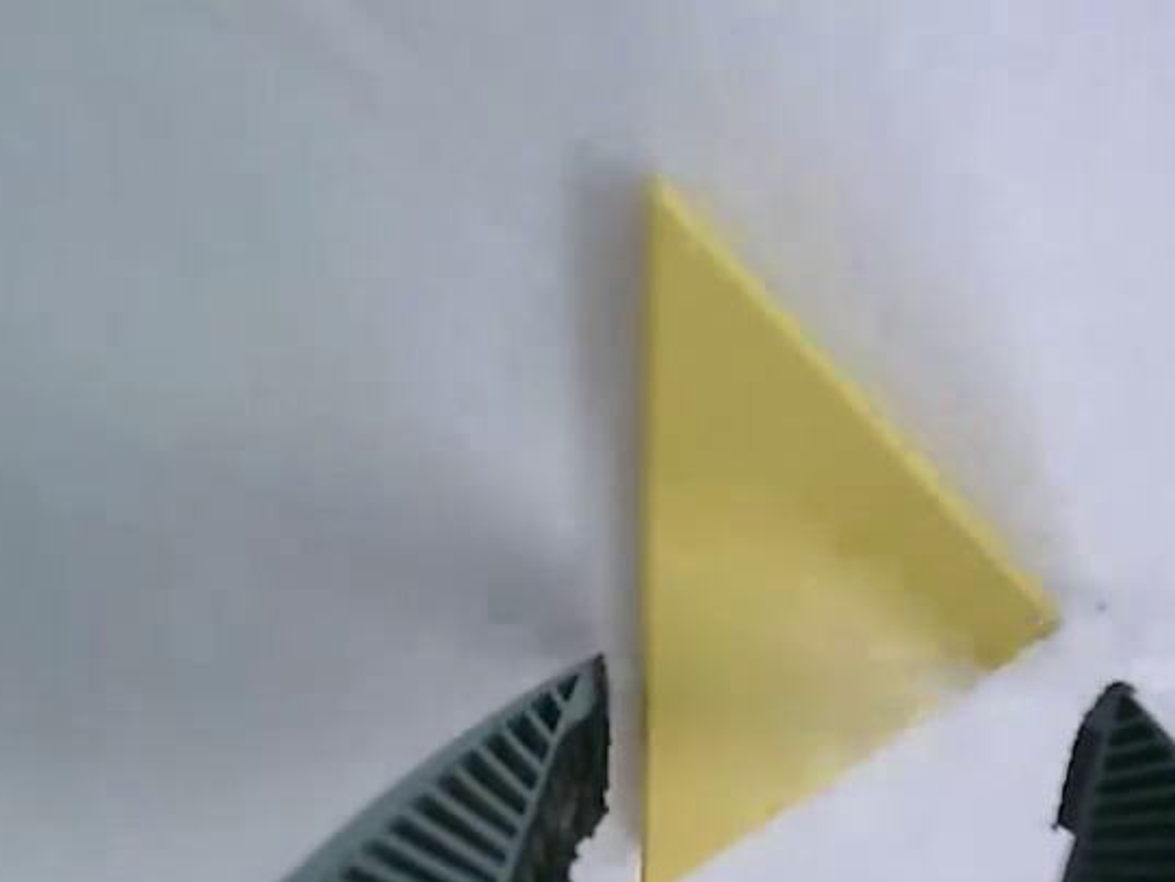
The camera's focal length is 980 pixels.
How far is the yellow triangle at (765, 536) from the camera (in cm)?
12.2
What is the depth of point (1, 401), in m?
0.11
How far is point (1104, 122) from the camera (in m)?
0.10
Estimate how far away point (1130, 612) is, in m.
0.13
